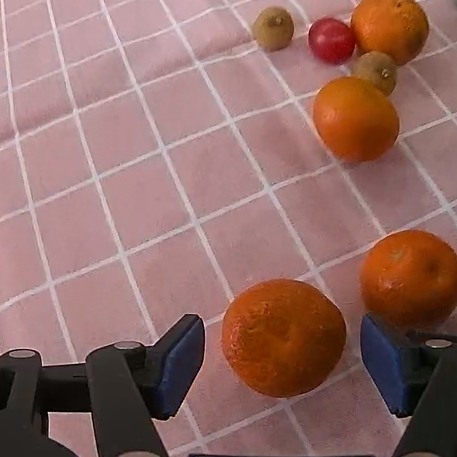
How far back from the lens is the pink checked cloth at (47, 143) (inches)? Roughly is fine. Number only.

10

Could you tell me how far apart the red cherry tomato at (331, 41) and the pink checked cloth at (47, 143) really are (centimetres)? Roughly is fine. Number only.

17

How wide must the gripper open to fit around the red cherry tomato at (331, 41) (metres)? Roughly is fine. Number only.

0.03

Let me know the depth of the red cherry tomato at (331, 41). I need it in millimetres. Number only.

262

